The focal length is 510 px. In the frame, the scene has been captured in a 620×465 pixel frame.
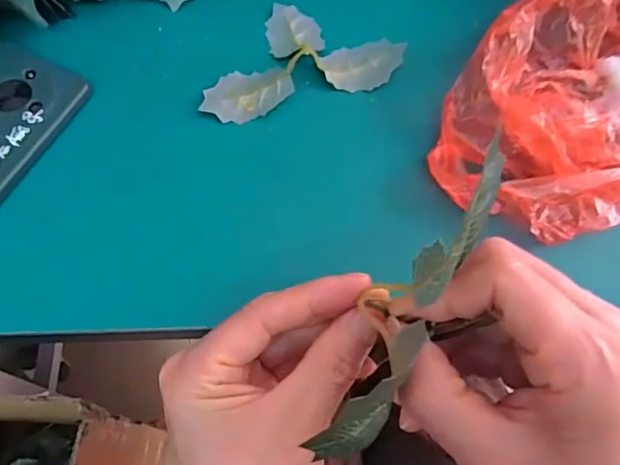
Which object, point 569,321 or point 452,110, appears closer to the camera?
point 569,321

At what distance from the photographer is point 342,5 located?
1.268ft

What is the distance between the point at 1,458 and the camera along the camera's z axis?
0.76 metres

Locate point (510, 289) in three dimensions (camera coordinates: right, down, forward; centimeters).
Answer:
(5.9, 1.7, 15.9)

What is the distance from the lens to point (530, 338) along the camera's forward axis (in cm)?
15.3

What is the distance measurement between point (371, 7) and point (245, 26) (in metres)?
0.09

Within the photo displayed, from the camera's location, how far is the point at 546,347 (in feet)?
0.49

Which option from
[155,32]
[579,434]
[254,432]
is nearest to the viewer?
[579,434]

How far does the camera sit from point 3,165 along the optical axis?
0.30 metres

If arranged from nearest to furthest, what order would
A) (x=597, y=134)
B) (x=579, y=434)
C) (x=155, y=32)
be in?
(x=579, y=434) → (x=597, y=134) → (x=155, y=32)

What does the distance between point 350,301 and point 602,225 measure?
18.0 cm

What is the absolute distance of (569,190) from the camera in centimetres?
29.0

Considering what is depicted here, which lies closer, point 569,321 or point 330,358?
point 569,321

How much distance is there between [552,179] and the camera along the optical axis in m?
0.29

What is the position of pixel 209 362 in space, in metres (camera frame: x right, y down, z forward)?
(-0.037, 0.047, 0.181)

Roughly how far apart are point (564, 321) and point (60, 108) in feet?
1.01

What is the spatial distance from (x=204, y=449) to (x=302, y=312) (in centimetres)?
6.0

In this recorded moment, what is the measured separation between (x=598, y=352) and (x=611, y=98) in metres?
0.26

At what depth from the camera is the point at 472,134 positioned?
0.32 m

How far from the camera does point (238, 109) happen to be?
1.102 ft

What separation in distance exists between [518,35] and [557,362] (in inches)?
9.78

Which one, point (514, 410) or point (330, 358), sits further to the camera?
point (330, 358)

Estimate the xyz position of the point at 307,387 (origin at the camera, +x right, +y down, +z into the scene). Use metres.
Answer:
(-0.001, 0.057, 0.187)
